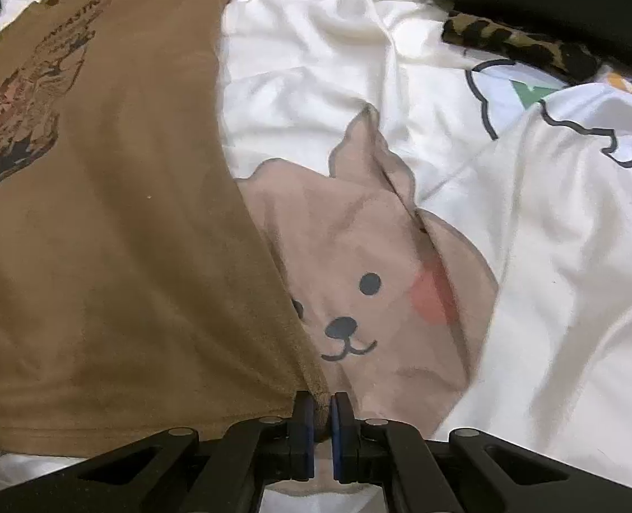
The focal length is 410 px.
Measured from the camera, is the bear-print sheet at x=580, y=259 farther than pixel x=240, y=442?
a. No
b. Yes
b.

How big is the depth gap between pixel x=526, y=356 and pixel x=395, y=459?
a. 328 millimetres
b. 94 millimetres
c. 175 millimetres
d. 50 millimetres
b.

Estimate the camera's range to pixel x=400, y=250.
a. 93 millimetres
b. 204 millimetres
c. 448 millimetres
b.

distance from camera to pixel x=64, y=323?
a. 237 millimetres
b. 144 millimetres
a.

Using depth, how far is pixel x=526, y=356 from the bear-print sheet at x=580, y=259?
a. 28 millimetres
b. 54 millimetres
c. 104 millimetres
b.

